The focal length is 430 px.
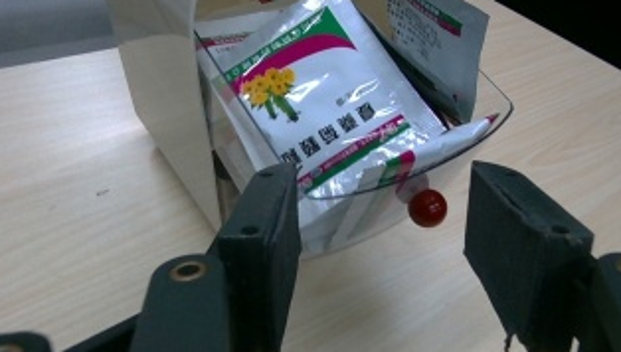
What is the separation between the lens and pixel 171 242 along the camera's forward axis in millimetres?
308

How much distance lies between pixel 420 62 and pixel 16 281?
0.902 feet

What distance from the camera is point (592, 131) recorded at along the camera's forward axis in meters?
0.432

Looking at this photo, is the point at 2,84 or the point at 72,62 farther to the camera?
the point at 72,62

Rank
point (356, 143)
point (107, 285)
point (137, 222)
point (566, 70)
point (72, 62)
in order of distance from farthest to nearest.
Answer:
1. point (566, 70)
2. point (72, 62)
3. point (137, 222)
4. point (107, 285)
5. point (356, 143)

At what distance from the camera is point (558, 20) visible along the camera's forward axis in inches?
40.08

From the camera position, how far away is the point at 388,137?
0.173m

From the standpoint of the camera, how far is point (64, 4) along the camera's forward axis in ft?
5.882

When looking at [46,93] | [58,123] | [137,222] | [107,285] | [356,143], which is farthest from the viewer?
[46,93]

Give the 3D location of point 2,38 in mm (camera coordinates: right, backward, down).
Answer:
(-1069, -1586, -483)

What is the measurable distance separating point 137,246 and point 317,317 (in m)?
0.132

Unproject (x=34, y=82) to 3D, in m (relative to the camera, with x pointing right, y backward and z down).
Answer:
(-0.259, -0.427, -0.089)

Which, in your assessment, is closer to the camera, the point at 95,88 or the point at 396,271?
the point at 396,271

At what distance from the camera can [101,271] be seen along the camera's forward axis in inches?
11.40

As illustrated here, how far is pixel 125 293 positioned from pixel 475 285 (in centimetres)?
23.1

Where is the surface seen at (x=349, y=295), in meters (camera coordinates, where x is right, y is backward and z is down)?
(0.026, -0.285, 0.079)

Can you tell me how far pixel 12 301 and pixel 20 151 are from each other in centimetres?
13.8

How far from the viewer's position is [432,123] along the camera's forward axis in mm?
173

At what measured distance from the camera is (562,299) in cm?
7.1

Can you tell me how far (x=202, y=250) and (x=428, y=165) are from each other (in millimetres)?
192

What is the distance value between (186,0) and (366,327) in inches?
8.22

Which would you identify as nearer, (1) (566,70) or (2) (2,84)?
(2) (2,84)

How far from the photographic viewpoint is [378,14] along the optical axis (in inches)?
10.30
